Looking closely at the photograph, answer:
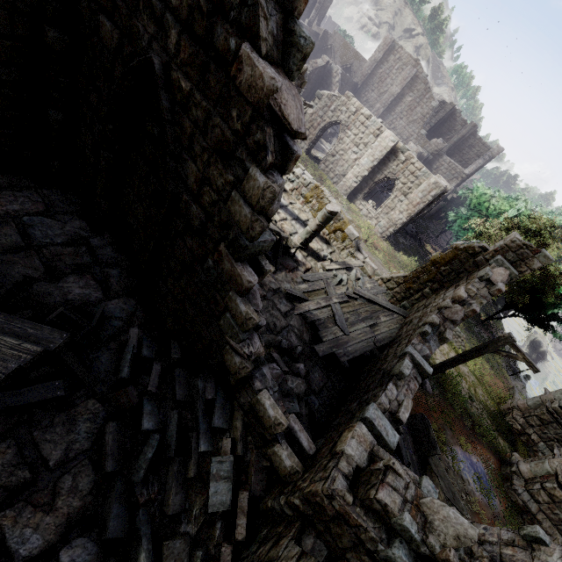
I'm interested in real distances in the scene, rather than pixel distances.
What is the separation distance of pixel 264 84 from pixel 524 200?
3240 cm

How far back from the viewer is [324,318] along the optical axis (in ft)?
31.2

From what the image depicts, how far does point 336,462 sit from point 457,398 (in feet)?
45.3

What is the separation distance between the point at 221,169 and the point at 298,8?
6.52ft

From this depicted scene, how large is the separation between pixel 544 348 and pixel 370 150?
45458 mm

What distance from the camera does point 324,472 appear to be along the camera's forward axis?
13.6 ft

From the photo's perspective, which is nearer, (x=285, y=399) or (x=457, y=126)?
(x=285, y=399)

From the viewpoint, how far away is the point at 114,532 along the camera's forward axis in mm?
3816

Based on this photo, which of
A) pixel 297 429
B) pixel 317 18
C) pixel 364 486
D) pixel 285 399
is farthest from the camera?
pixel 317 18

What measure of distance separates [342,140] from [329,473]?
25.2m

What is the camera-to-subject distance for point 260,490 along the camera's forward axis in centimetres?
484

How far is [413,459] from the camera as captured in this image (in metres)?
8.93

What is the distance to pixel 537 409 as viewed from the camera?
53.2 ft

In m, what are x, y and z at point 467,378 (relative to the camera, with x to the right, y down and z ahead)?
(11.28, 5.86, 16.98)

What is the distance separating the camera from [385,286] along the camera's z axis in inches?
504

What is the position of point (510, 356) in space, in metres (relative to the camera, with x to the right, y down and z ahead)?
(8.04, 2.63, 9.84)

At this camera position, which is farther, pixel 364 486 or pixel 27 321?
pixel 27 321

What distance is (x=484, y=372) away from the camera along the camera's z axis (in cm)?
1911

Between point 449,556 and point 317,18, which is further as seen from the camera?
point 317,18

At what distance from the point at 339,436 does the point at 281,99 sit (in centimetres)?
522

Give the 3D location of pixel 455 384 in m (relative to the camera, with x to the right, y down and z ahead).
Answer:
(9.16, 5.42, 14.77)

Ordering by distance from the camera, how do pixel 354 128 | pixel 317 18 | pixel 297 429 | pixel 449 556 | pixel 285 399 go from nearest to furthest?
pixel 449 556 < pixel 297 429 < pixel 285 399 < pixel 354 128 < pixel 317 18

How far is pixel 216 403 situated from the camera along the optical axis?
5.06m
